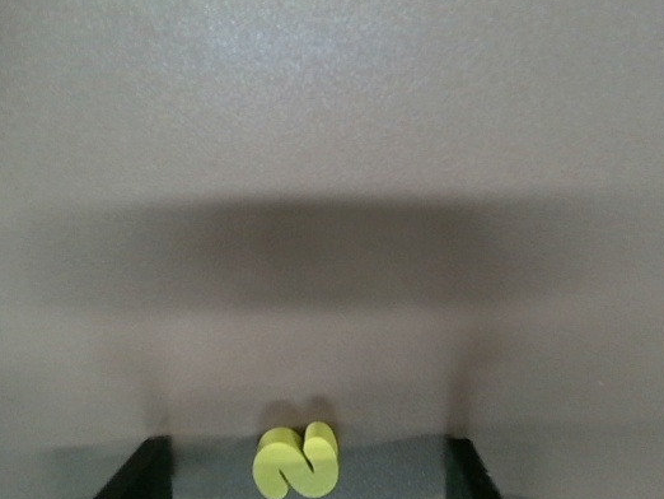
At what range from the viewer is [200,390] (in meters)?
0.139

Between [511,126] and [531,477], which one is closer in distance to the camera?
[511,126]

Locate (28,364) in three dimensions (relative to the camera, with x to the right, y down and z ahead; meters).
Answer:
(-0.084, 0.032, 0.136)

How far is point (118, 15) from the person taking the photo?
0.385 ft

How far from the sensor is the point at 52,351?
13.6 cm

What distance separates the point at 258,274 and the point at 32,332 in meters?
0.065

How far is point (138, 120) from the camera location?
0.123 meters

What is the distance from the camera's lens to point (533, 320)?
0.445ft

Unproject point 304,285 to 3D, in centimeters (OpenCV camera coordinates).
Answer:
(-0.7, 1.0, 13.2)

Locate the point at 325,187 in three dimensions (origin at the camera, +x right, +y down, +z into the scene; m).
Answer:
(-0.002, -0.016, 0.127)

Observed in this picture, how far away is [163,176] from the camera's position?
0.412ft

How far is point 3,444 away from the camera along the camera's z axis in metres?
0.142

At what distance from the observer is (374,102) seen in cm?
12.2

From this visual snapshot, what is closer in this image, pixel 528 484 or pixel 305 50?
pixel 305 50

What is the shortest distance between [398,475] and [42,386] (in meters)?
0.106

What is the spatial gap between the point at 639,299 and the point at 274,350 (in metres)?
0.103

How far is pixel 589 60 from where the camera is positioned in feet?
0.397

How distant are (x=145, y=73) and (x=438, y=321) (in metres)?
0.098

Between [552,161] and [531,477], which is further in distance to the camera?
[531,477]

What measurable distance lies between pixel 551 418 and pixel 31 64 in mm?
168
